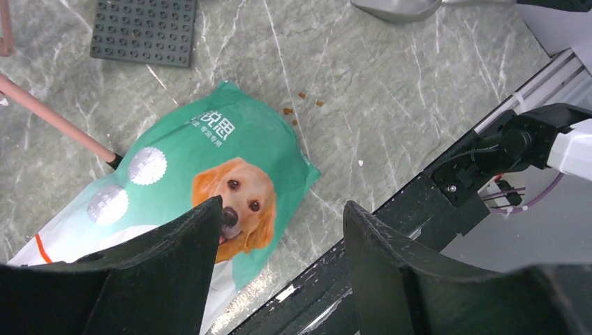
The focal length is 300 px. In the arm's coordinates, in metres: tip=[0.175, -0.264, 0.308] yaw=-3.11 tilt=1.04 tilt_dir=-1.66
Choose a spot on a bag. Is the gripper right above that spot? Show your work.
Bag: pixel (218, 149)
Spot straight below the gripper: (255, 209)
Gap right in the image ≈ -0.044 m
Gap up in the image ≈ 0.065 m
Image right, in the arm's axes = (cos(yaw), sin(yaw)) = (cos(-3.11), sin(-3.11)) = (-1.000, -0.032)
Image up, in the arm's axes = (-sin(yaw), cos(yaw)) = (0.032, -1.000)
Move = gap right * image right + gap up * image up = -0.044 * (-1.000, -0.032) + 0.065 * (0.032, -1.000) = (0.046, -0.064) m
Target = tip + move = (0.175, -0.264) + (0.046, -0.064) = (0.221, -0.328) m
Length of the move = sqrt(0.046^2 + (-0.064)^2) = 0.079 m
Lined up (within 0.02 m)? 0.079 >= 0.02, so no
